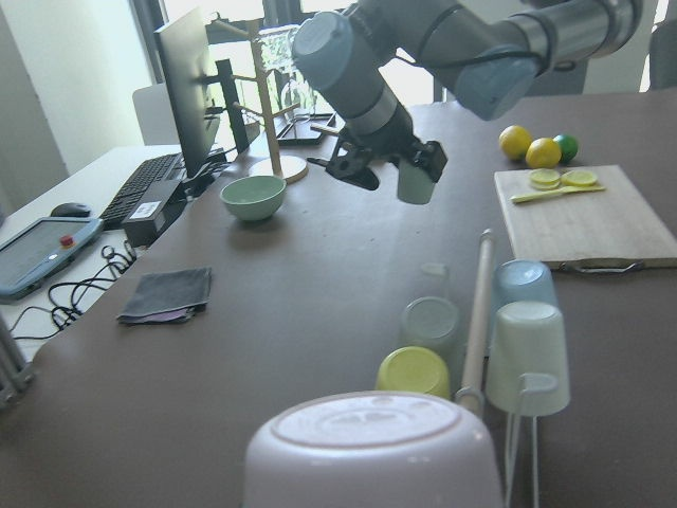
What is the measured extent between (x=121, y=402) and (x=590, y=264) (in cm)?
69.0

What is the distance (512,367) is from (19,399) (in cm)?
62.1

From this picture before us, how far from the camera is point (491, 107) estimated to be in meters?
0.52

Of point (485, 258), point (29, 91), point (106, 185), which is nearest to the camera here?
point (485, 258)

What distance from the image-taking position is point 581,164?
1.04 metres

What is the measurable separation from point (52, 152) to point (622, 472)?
261.0 centimetres

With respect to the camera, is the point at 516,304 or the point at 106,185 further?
the point at 106,185

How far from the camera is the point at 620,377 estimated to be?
56.8 cm

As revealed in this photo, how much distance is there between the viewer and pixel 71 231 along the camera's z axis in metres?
1.23

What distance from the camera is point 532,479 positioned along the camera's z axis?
0.48 m

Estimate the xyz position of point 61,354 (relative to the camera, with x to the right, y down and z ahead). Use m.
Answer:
(-0.407, 0.143, 0.721)

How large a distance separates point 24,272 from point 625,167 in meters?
1.30

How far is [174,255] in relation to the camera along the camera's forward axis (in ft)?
3.05

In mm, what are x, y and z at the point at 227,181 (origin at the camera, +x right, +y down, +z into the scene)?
(-270, -183, 1195)

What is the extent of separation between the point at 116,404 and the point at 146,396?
37 millimetres

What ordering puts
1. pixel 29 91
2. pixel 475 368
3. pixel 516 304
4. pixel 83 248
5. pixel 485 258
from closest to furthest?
pixel 475 368, pixel 516 304, pixel 485 258, pixel 83 248, pixel 29 91

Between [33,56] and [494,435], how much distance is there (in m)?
2.52

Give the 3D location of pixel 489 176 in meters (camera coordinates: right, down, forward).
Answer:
(0.320, -0.172, 1.049)

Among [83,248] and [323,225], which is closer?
[323,225]

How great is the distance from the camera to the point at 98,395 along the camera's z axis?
642mm

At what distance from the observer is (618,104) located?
131.4 centimetres

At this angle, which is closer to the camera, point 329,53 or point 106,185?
point 329,53

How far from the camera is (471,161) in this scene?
1.12m
